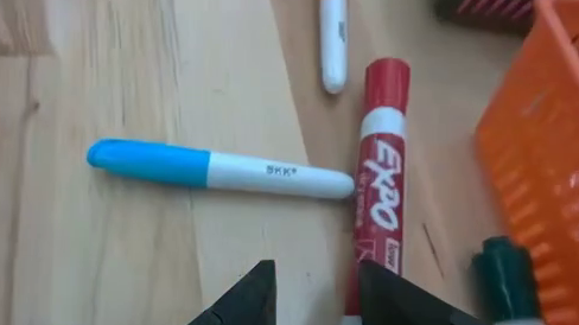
Query: If someone pokes the right side of the blue-capped marker at pixel [161, 163] from the camera's perspective, does it slide farther or closer with respect to the red marker at pixel [380, 180]?
Result: farther
Query: Which way, right or left, would the red marker at pixel [380, 180] travel in the picture if someone kicked it straight at the blue-capped marker at pixel [161, 163]?
Result: left
Query: If the image were rotated a full 360 degrees, which side would the orange bin at pixel [567, 129] be on, left or right?
Result: right
